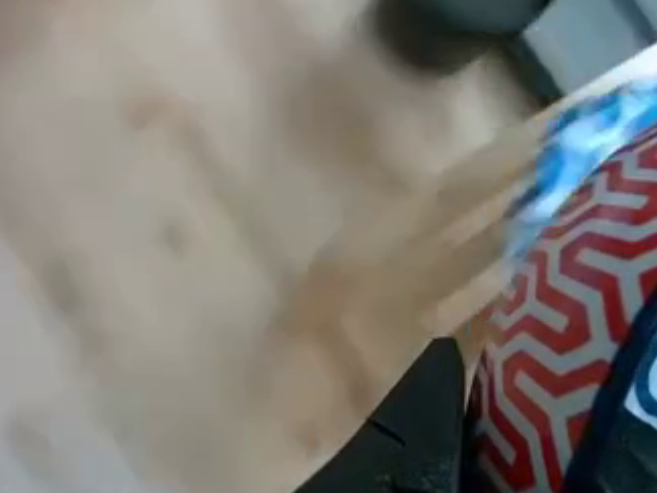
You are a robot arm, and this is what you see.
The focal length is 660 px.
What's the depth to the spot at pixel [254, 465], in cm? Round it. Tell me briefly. The z-distance from the camera to the spot at pixel [254, 465] is 40 cm.
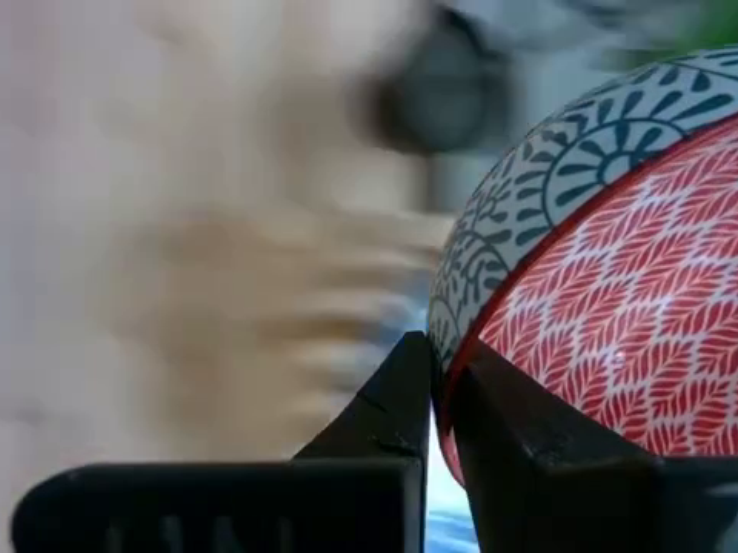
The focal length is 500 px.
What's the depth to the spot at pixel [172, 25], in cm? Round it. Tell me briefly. The z-distance from the camera to the spot at pixel [172, 25] is 40 cm.
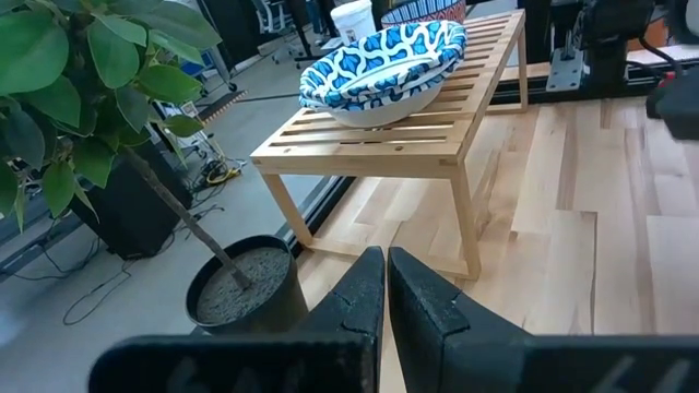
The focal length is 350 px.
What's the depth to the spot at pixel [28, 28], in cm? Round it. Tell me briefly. The z-distance from the camera to the spot at pixel [28, 28] is 15 cm.
